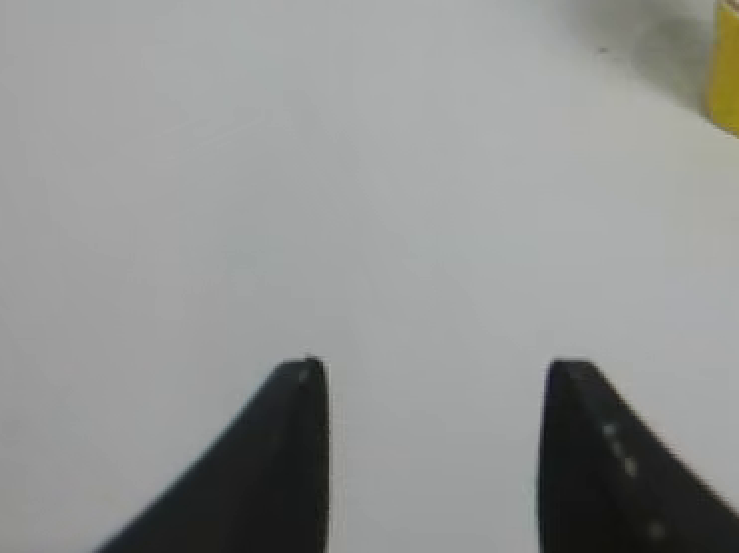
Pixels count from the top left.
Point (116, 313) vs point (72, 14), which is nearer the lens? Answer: Point (116, 313) is closer to the camera.
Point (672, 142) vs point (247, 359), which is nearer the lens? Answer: Point (247, 359) is closer to the camera.
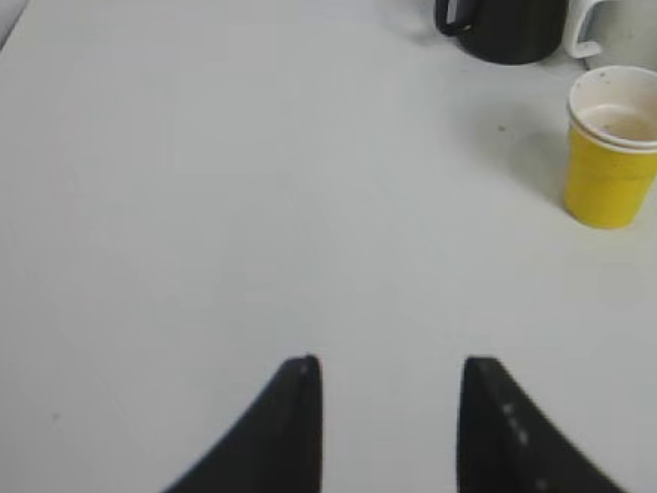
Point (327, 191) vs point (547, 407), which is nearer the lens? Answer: Point (547, 407) is closer to the camera.
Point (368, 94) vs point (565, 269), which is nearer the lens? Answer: Point (565, 269) is closer to the camera.
